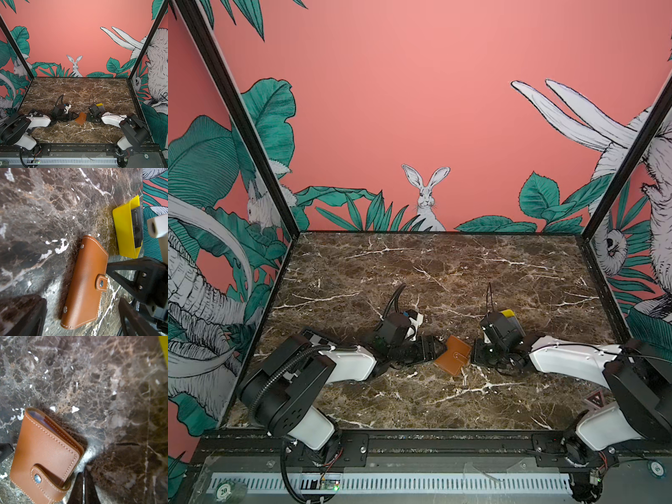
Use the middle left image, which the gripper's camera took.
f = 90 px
tool tip to the yellow tray near (123, 226):
17.7 centimetres
